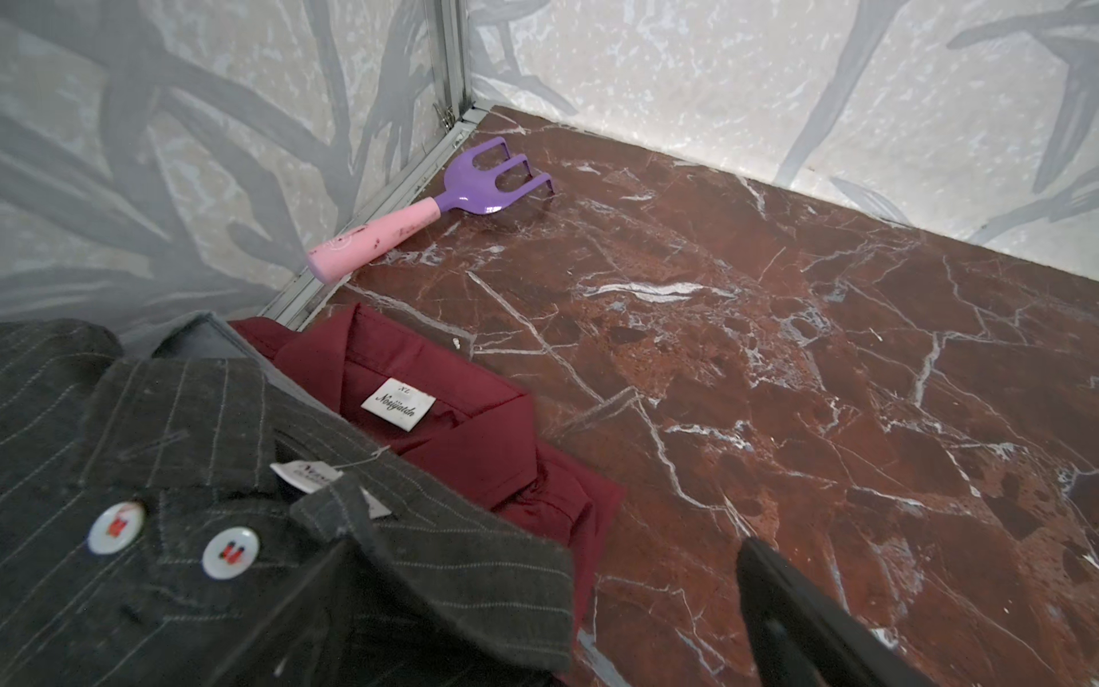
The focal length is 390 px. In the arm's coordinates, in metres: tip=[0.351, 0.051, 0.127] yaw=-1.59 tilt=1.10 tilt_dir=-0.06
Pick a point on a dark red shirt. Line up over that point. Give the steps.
Dark red shirt: at (477, 452)
Going straight down, the gripper lands at: (533, 585)
Gap right in the image ≈ -0.026 m
Gap up in the image ≈ 0.062 m
Image right, in the arm's axes = (cos(yaw), sin(yaw)) = (cos(-1.59), sin(-1.59)) = (-0.019, -1.000)
Image up, in the arm's axes = (-sin(yaw), cos(yaw)) = (1.000, -0.019)
Move = gap right × image right + gap up × image up = -0.026 × (-0.019, -1.000) + 0.062 × (1.000, -0.019) = (0.062, 0.025) m
Goal = tip + move = (0.351, 0.051) + (0.062, 0.025) = (0.413, 0.076) m
Distance to move = √(0.062² + 0.025²) = 0.067 m
Already lined up (within 0.02 m)? 0.067 ≥ 0.02, so no
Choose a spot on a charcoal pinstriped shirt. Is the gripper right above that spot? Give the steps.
Charcoal pinstriped shirt: at (179, 536)
Going straight down, the gripper lands at: (533, 585)
Gap right in the image ≈ -0.095 m
Gap up in the image ≈ 0.007 m
Image right, in the arm's axes = (cos(yaw), sin(yaw)) = (cos(-1.59), sin(-1.59)) = (-0.019, -1.000)
Image up, in the arm's axes = (-sin(yaw), cos(yaw)) = (1.000, -0.019)
Move = gap right × image right + gap up × image up = -0.095 × (-0.019, -1.000) + 0.007 × (1.000, -0.019) = (0.009, 0.095) m
Goal = tip + move = (0.351, 0.051) + (0.009, 0.095) = (0.360, 0.146) m
Distance to move = √(0.009² + 0.095²) = 0.095 m
Lined up (within 0.02 m)? 0.095 ≥ 0.02, so no
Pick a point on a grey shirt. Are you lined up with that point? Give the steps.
Grey shirt: at (199, 340)
Going straight down, the gripper lands at: (533, 585)
Gap right in the image ≈ -0.160 m
Gap up in the image ≈ 0.096 m
Image right, in the arm's axes = (cos(yaw), sin(yaw)) = (cos(-1.59), sin(-1.59)) = (-0.019, -1.000)
Image up, in the arm's axes = (-sin(yaw), cos(yaw)) = (1.000, -0.019)
Move = gap right × image right + gap up × image up = -0.160 × (-0.019, -1.000) + 0.096 × (1.000, -0.019) = (0.099, 0.158) m
Goal = tip + move = (0.351, 0.051) + (0.099, 0.158) = (0.450, 0.209) m
Distance to move = √(0.099² + 0.158²) = 0.186 m
Lined up (within 0.02 m)? 0.186 ≥ 0.02, so no
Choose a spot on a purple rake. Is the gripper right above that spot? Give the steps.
Purple rake: at (477, 184)
Going straight down, the gripper lands at: (533, 585)
Gap right in the image ≈ -0.048 m
Gap up in the image ≈ 0.280 m
Image right, in the arm's axes = (cos(yaw), sin(yaw)) = (cos(-1.59), sin(-1.59)) = (-0.019, -1.000)
Image up, in the arm's axes = (-sin(yaw), cos(yaw)) = (1.000, -0.019)
Move = gap right × image right + gap up × image up = -0.048 × (-0.019, -1.000) + 0.280 × (1.000, -0.019) = (0.281, 0.043) m
Goal = tip + move = (0.351, 0.051) + (0.281, 0.043) = (0.632, 0.094) m
Distance to move = √(0.281² + 0.043²) = 0.284 m
Lined up (within 0.02 m)? 0.284 ≥ 0.02, so no
